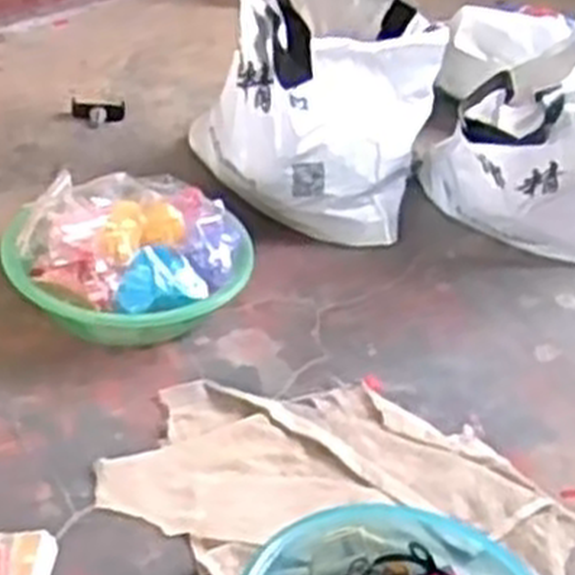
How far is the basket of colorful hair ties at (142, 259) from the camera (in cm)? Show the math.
Endpoints: (0, 257), (255, 257)
True span ≈ 25.5 cm
Apparent span = 255 - 0 = 255 px
Focal length ≈ 1080 px
Distance = focal length · true span / apparent span = 1080 · 25.5 / 255 = 108.0 cm
